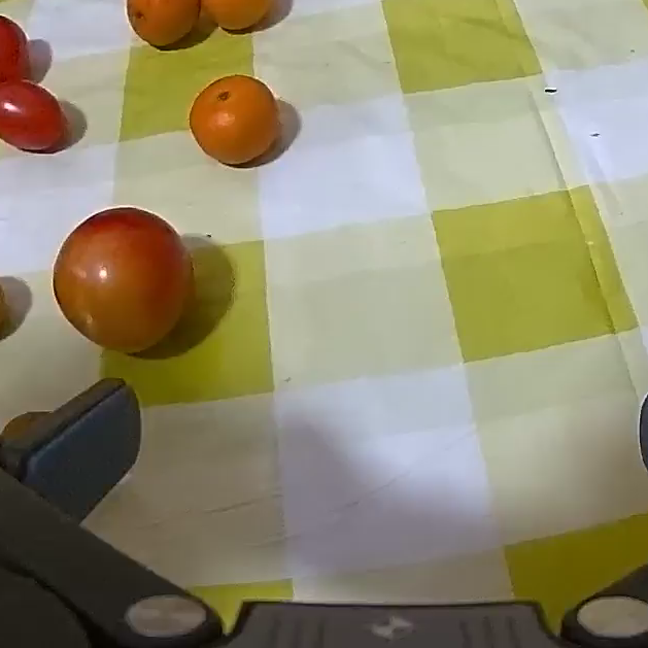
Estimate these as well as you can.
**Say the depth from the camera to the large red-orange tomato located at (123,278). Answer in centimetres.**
21.1

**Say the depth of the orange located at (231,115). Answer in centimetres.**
26.5

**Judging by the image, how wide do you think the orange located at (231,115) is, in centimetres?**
3.2

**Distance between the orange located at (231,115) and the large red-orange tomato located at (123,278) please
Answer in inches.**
3.1

